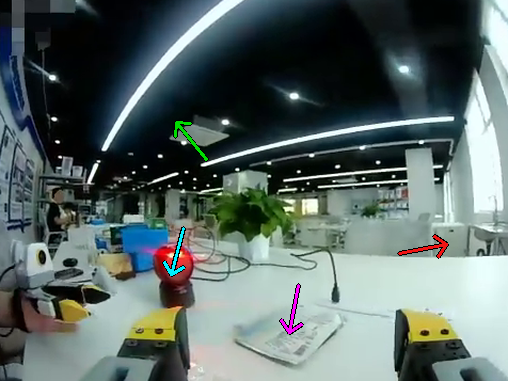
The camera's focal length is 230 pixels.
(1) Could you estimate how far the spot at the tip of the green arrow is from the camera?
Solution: 4.19 metres.
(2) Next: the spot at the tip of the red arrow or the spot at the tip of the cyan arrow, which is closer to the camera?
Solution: The spot at the tip of the cyan arrow.
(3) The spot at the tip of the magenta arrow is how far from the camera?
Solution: 0.30 metres.
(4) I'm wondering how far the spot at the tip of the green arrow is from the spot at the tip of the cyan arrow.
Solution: 4.29 metres.
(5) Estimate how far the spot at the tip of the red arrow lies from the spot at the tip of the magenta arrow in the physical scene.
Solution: 2.73 metres.
